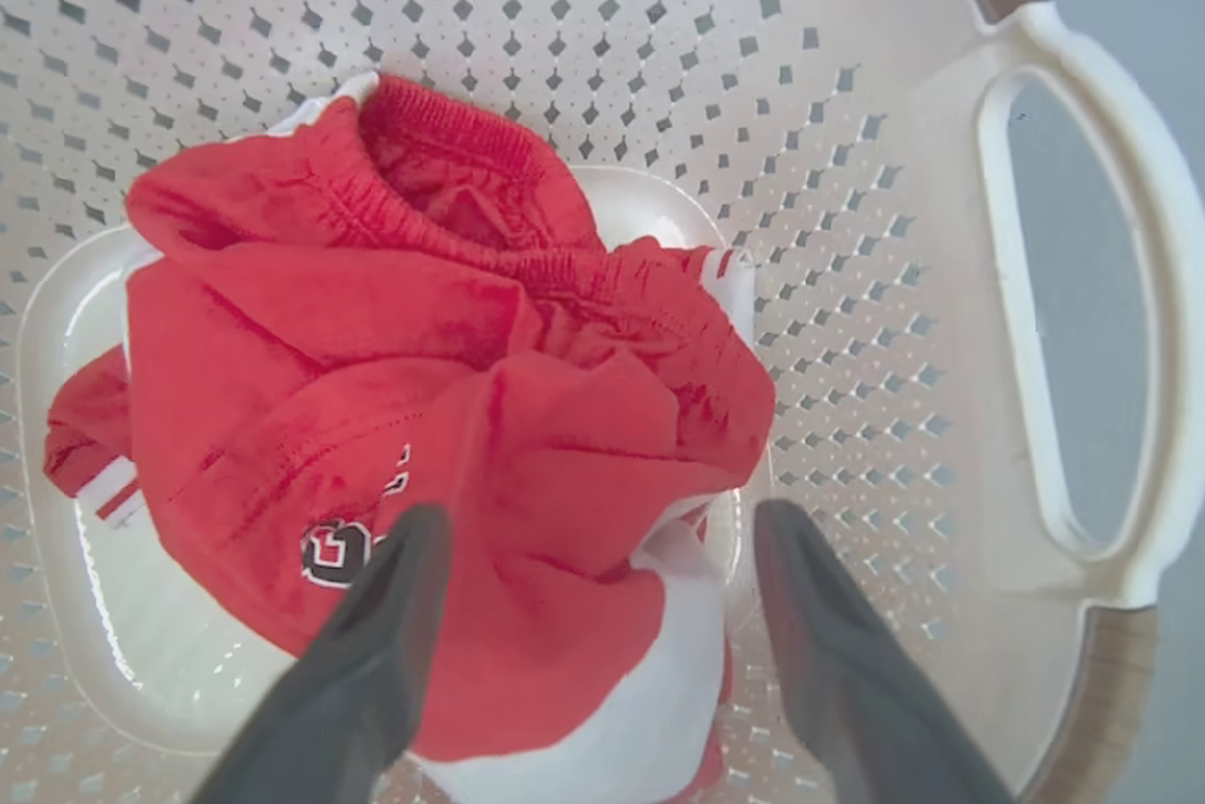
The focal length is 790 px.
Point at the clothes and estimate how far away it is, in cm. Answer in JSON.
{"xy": [435, 357], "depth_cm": 21.2}
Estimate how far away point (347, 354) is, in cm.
20.9
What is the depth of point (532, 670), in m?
0.17
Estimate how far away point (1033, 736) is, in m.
0.17
